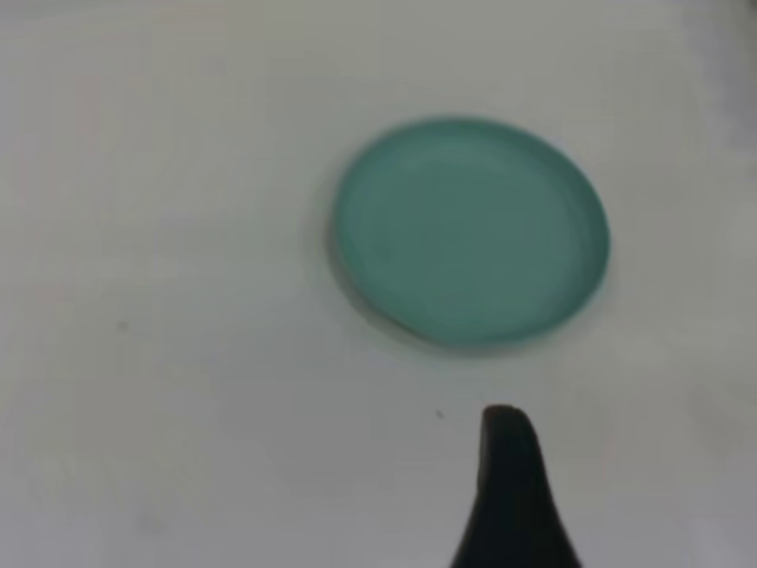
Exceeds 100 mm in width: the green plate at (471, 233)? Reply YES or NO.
YES
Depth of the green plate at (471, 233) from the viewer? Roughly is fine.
Around 21 in.
